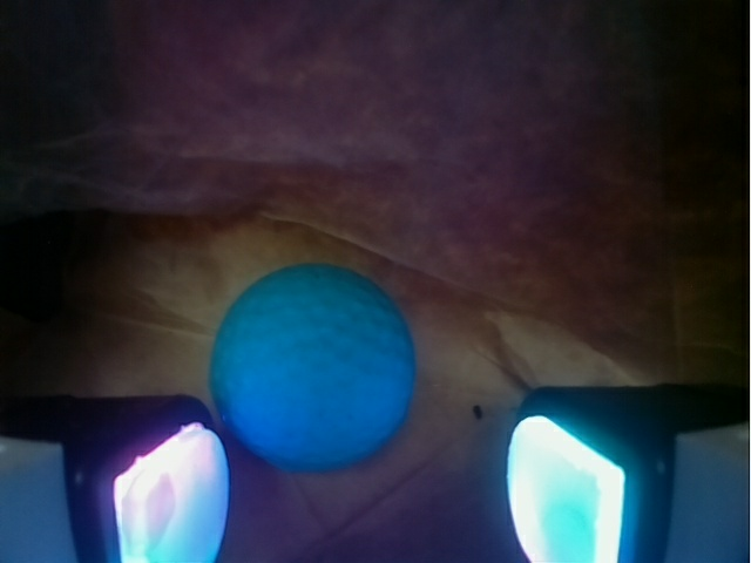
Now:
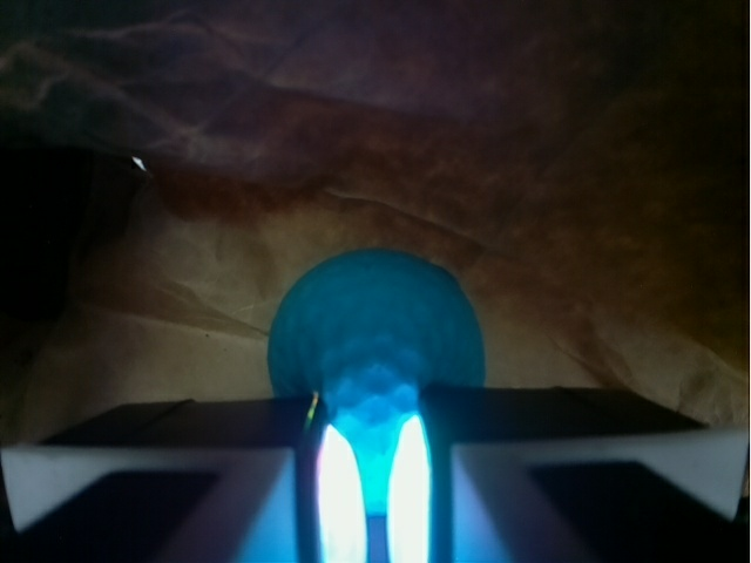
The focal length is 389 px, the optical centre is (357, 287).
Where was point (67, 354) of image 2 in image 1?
[60, 344]
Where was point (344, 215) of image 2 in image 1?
[275, 235]
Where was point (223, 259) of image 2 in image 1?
[179, 271]
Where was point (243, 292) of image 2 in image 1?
[196, 297]
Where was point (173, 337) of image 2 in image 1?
[140, 332]
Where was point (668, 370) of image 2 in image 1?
[571, 374]
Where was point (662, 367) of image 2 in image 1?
[565, 372]
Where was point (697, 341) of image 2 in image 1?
[596, 351]
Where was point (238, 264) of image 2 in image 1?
[192, 275]
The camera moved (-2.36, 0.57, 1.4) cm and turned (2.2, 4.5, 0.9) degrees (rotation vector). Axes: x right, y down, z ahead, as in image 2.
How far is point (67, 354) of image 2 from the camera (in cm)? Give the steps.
In image 1: (60, 344)
Lens distortion: too large to triangulate
Depth by eye: about 6.5 cm
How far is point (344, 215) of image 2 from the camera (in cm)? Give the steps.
In image 1: (275, 235)
Lens distortion: small
Without the rotation = (275, 235) rotated by (-2.2, -4.5, -0.9) degrees = (242, 251)
Disparity in x = 242 - 344 = -102 px
Pixels from centre = 242 - 357 = -115 px
Depth = (focal length * move right - pixels from centre * move ahead) / disparity = (389 * (-2.36) - (-115) * 1.4) / (-102) = (-918.04 - (-161)) / (-102) = -757.04 / (-102) = 7.4 cm
